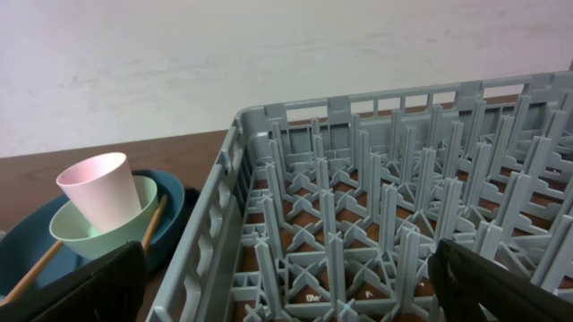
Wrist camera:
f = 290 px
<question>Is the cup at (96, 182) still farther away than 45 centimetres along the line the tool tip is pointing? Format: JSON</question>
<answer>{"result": false}</answer>
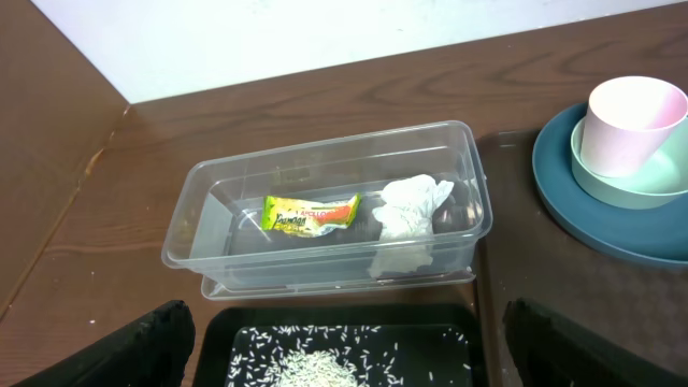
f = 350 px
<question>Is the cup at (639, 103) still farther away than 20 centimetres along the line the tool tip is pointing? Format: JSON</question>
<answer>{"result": true}</answer>
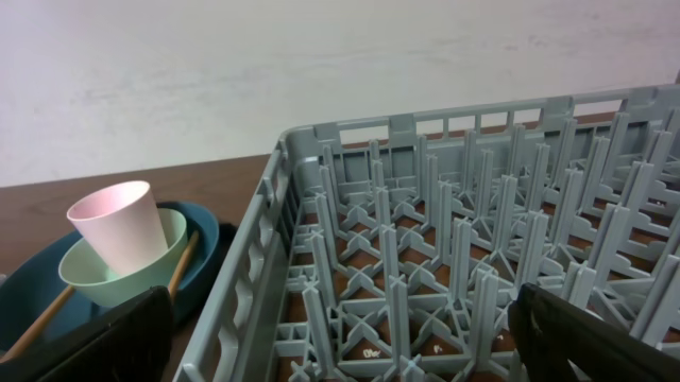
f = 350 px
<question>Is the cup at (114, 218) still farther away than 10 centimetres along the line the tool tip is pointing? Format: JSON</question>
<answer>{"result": true}</answer>
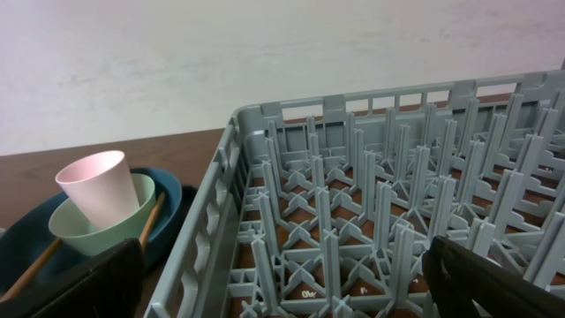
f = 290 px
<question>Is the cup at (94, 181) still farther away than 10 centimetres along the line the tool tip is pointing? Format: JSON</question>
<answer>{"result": true}</answer>
